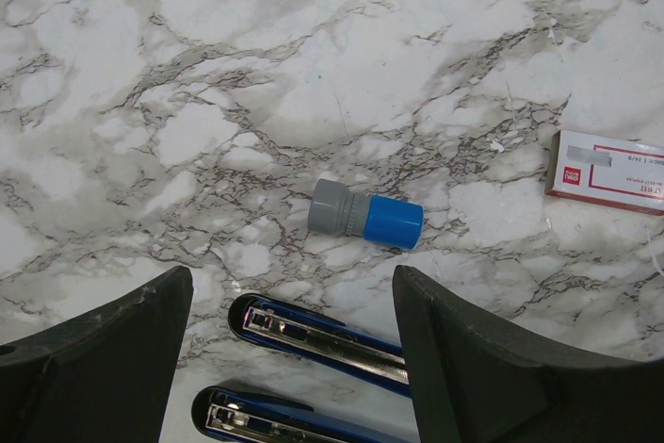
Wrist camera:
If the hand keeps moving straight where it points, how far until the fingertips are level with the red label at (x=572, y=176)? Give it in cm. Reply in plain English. Projected onto the approach axis, the distance from the fingertips to the red label at (x=572, y=176) comes to 9.4 centimeters.
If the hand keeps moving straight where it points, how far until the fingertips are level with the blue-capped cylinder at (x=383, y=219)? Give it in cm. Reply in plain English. Projected onto the approach axis, the distance from the fingertips to the blue-capped cylinder at (x=383, y=219) comes to 7.0 centimeters.
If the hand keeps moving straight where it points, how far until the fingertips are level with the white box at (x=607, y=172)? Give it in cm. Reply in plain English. Projected onto the approach axis, the distance from the fingertips to the white box at (x=607, y=172) comes to 9.5 centimeters.
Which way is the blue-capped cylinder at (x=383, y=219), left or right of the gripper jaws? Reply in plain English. For alignment with the blue-capped cylinder at (x=383, y=219), the direction of travel is right.
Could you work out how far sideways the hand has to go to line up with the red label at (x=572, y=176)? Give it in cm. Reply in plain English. In the left-right direction, the red label at (x=572, y=176) is displaced from the claw by 16.2 centimeters to the right.
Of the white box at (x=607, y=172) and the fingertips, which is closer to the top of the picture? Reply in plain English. The white box at (x=607, y=172) is nearer the top of the picture than the fingertips.
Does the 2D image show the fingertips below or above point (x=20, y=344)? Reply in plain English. In the 2D image, the fingertips are above point (x=20, y=344).
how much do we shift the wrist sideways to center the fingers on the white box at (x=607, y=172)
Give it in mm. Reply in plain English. To line the gripper up with the white box at (x=607, y=172), it needs to move 183 millimeters to the right.
